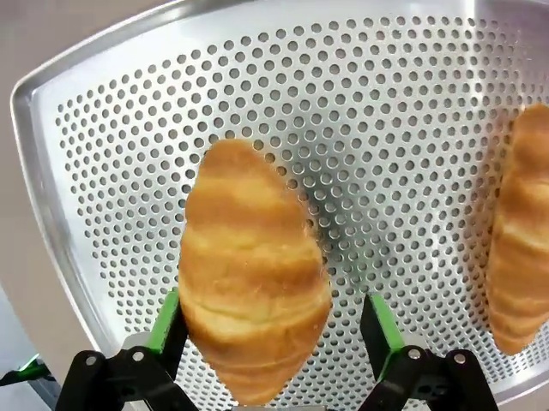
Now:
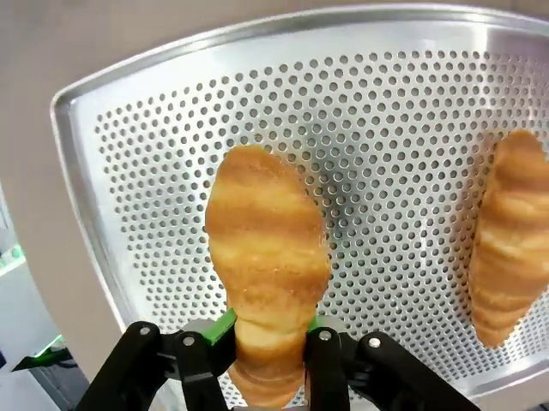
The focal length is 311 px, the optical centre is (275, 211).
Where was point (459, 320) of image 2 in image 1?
[475, 327]
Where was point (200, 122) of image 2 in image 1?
[168, 105]
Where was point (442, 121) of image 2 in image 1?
[450, 95]
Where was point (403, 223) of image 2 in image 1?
[412, 216]
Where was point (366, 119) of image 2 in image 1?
[364, 93]
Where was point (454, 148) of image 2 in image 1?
[466, 127]
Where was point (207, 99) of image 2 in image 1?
[175, 78]
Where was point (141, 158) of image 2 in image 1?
[103, 151]
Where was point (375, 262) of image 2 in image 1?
[379, 264]
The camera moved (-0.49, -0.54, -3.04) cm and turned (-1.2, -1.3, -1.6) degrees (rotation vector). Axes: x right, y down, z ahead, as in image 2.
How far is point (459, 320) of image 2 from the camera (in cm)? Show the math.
Match in image 1: (475, 327)
Lens distortion: too large to triangulate
Estimated depth: about 19.4 cm
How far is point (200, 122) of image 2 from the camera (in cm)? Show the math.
Match in image 1: (168, 105)
Lens distortion: too large to triangulate
Estimated depth: about 17.1 cm
